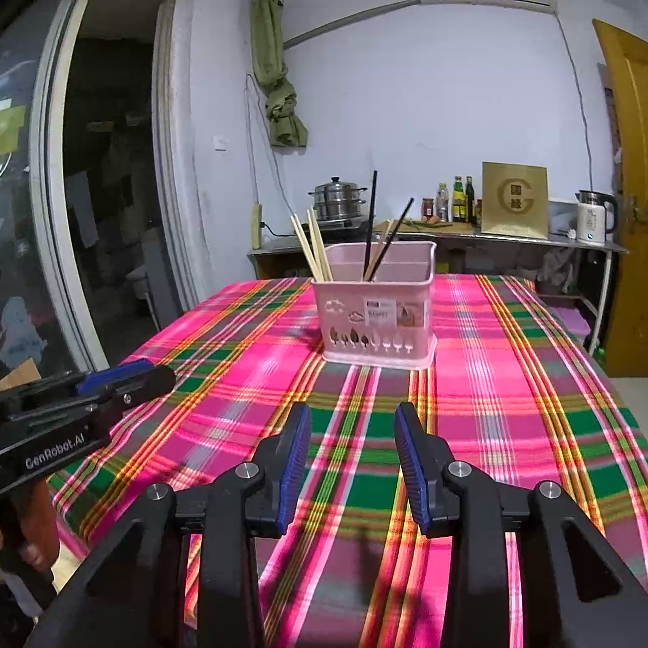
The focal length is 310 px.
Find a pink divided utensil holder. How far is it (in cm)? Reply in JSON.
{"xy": [376, 322], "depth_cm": 36.5}
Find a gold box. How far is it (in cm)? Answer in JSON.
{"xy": [514, 190], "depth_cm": 100.5}
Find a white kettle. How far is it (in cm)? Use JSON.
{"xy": [591, 208], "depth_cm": 90.1}
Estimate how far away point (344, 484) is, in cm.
23.0
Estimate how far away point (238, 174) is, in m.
1.296
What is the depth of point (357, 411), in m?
0.312
